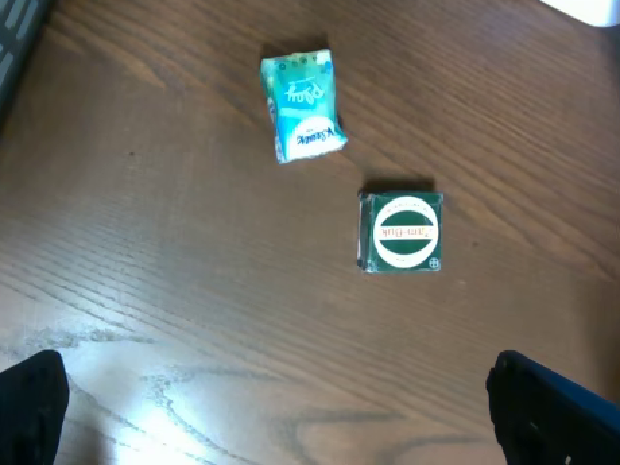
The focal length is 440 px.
The span of the small green box at 400,214 from edge to edge is 6.7 centimetres.
Seen from the camera, the small green box at 400,214 lies at a depth of 34.2 centimetres.
